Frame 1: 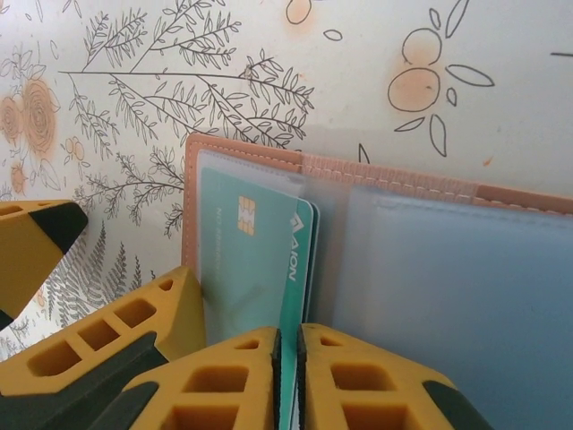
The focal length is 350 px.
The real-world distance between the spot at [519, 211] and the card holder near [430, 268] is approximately 0.023 meters.
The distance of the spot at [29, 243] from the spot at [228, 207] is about 0.118 meters.
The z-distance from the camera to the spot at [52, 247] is 0.180 meters.
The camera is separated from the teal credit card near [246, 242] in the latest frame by 0.118 meters.
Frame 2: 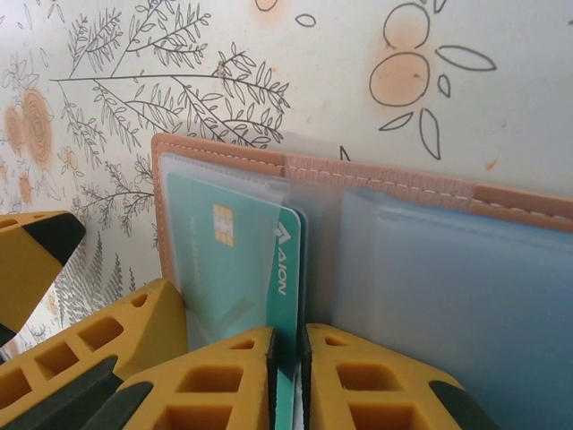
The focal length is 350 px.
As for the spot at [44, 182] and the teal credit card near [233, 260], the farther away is the spot at [44, 182].
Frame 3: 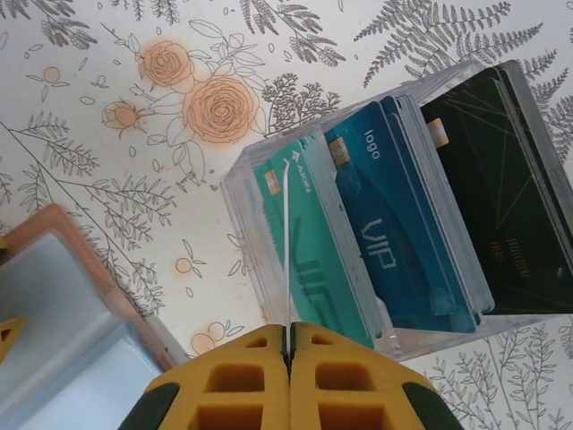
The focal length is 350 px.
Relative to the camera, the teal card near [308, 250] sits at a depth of 0.154 meters.
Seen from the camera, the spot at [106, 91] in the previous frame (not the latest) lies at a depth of 0.147 meters.
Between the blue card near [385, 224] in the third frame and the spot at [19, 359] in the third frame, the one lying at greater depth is the spot at [19, 359] in the third frame.
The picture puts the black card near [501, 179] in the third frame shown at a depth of 0.127 meters.
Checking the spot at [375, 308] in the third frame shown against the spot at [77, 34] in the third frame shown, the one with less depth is the spot at [375, 308] in the third frame shown.
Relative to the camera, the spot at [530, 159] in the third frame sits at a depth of 0.120 meters.
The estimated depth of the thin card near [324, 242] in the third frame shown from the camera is 0.147 meters.
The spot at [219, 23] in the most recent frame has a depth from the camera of 0.203 meters.
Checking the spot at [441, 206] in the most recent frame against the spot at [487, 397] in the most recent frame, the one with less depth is the spot at [441, 206] in the most recent frame.
